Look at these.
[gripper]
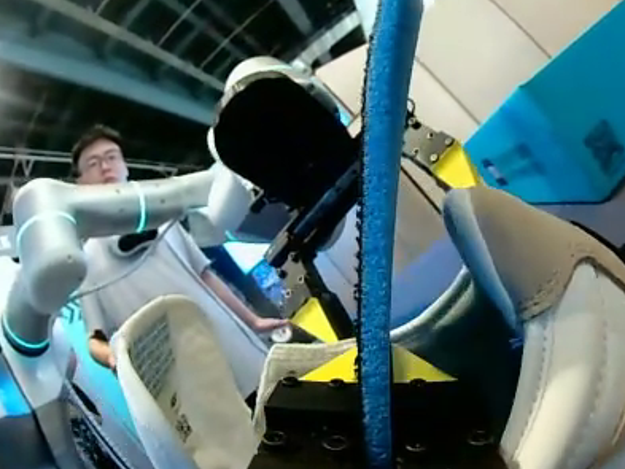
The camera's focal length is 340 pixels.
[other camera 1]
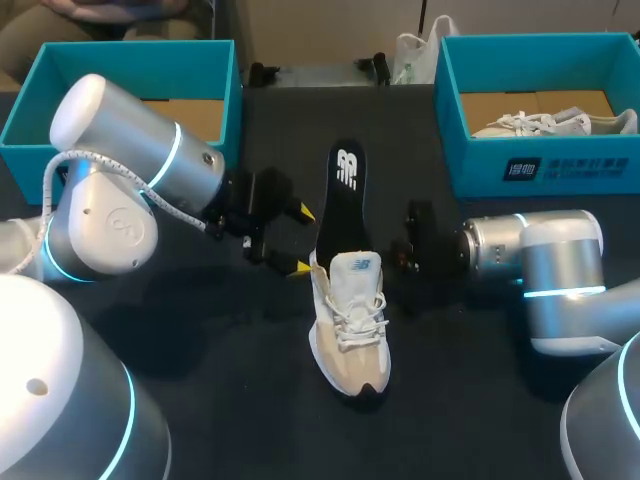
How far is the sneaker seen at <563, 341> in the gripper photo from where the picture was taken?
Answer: about 0.06 meters
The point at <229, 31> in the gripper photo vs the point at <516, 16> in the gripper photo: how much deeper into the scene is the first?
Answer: about 2.90 meters
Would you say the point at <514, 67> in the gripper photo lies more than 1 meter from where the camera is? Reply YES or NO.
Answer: YES
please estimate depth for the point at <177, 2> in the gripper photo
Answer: about 3.53 meters
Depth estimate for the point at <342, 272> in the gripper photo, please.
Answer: about 2.11 meters
